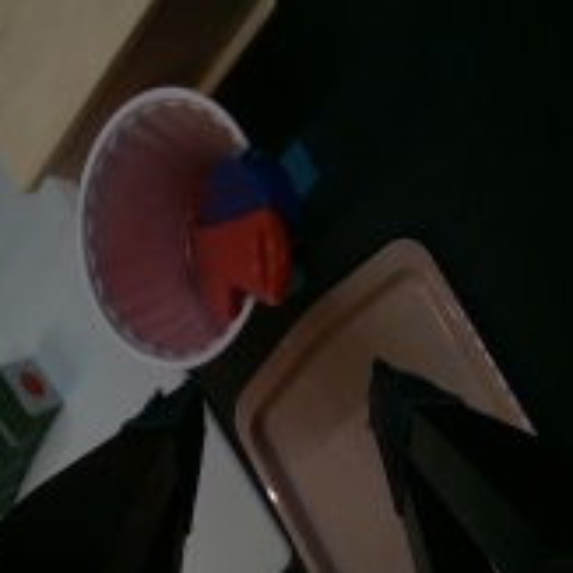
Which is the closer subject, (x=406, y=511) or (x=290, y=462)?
(x=406, y=511)

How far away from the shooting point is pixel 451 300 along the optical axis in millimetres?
324

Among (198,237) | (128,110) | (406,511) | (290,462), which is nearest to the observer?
(406,511)

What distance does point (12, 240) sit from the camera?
15.69 inches

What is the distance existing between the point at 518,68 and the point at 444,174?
0.188ft

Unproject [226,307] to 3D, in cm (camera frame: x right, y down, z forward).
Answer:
(-2.9, 0.8, 26.2)

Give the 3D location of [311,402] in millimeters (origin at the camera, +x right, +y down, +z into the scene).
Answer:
(15, 55, 349)

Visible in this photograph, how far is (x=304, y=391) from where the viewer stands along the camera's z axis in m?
0.350

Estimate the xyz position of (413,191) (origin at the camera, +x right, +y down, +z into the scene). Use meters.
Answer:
(0.075, -0.042, 0.334)

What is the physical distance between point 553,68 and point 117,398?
0.312 m

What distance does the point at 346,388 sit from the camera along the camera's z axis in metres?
0.343

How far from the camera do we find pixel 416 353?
332 millimetres

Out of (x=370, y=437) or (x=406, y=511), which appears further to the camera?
(x=370, y=437)

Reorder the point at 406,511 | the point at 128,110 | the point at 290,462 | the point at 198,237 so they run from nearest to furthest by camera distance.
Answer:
the point at 406,511, the point at 128,110, the point at 198,237, the point at 290,462

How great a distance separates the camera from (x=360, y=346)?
340 mm

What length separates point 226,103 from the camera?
0.362 metres

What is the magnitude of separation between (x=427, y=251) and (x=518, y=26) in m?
0.105

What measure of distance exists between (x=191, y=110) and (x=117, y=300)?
3.17 inches

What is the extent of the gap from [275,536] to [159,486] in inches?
10.77

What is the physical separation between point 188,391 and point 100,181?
0.171 m

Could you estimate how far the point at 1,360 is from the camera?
1.320 feet

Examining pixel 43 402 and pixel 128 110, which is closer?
pixel 128 110

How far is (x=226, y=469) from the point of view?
14.23 inches
